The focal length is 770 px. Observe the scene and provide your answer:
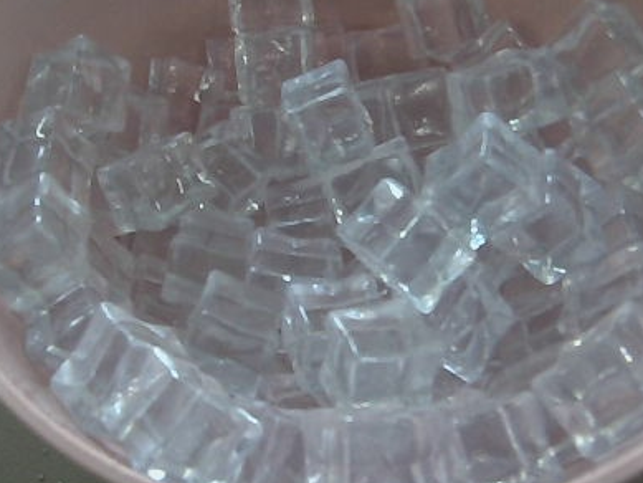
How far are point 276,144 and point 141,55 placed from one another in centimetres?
5.4

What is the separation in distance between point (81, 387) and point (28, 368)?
14 millimetres

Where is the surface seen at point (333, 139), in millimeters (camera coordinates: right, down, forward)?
(3, -29, 223)

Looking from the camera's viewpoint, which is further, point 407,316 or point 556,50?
point 556,50

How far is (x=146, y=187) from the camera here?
21.9 centimetres

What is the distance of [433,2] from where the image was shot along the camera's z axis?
24.2 centimetres

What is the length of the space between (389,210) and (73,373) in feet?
0.288

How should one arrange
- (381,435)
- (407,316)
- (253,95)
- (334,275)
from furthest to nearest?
1. (253,95)
2. (334,275)
3. (407,316)
4. (381,435)

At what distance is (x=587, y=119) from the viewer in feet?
0.713

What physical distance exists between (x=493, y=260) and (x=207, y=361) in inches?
3.08

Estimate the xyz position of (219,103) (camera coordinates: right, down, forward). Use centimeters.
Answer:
(-3.3, -4.4, 24.6)

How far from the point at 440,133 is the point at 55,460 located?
154 millimetres

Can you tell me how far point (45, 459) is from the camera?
0.233 meters

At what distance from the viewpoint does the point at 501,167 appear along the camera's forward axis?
0.196m

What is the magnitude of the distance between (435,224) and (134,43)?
113 mm

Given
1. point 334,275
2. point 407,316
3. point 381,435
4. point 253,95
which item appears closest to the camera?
point 381,435

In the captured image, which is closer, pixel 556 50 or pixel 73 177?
pixel 73 177

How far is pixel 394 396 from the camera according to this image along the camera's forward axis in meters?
0.176

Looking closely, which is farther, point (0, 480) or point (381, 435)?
point (0, 480)

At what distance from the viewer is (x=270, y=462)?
15.9 centimetres

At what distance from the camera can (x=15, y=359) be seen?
6.58 inches

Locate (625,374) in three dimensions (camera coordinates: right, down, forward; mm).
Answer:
(64, 28, 165)

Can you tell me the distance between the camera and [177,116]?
0.243 meters
